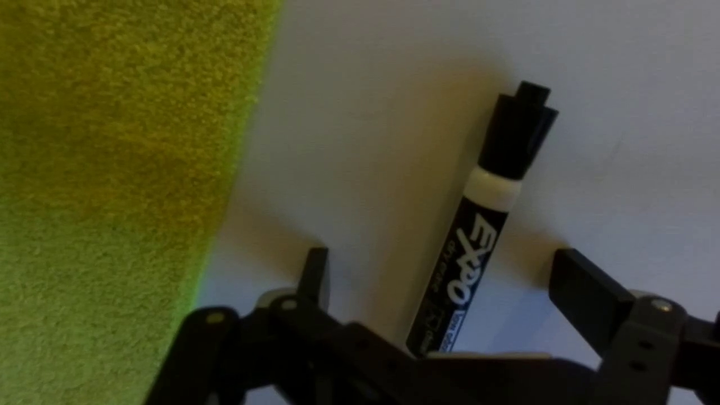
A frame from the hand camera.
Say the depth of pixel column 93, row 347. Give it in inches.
6.7

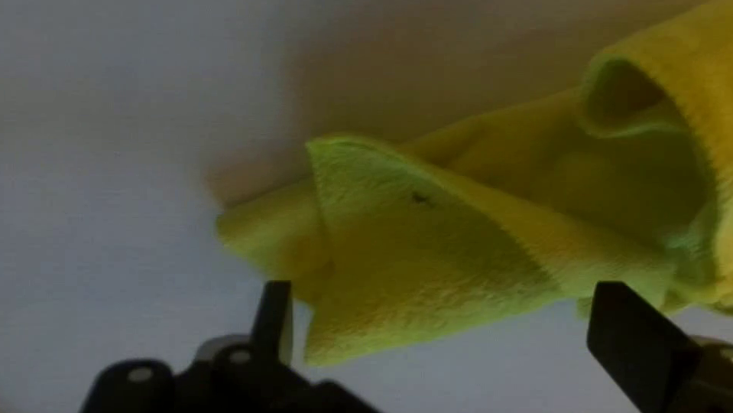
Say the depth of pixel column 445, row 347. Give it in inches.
12.3

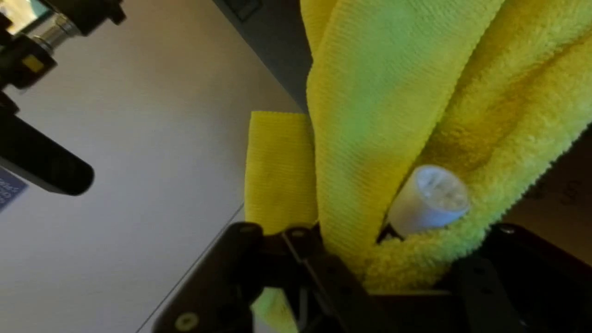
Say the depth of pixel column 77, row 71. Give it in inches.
31.3

